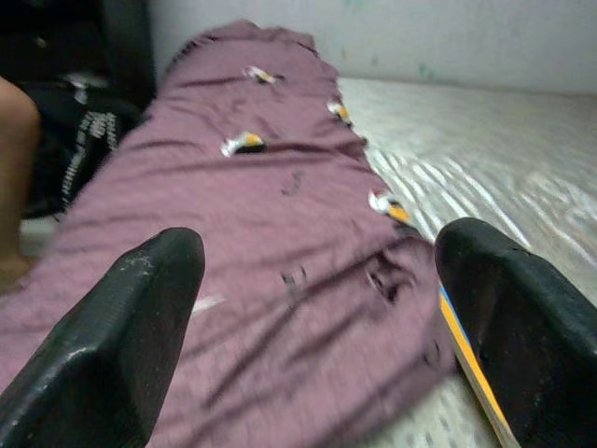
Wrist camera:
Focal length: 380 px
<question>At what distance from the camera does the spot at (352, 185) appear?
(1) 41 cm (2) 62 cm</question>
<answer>(2) 62 cm</answer>
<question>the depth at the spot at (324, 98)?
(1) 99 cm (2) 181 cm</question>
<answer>(1) 99 cm</answer>
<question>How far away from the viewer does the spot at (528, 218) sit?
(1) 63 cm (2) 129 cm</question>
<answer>(1) 63 cm</answer>
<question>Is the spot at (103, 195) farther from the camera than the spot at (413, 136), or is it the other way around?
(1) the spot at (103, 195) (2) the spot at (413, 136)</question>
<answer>(2) the spot at (413, 136)</answer>
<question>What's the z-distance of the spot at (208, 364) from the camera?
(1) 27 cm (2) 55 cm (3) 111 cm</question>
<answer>(1) 27 cm</answer>
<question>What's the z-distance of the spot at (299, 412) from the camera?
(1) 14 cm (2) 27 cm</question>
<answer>(2) 27 cm</answer>
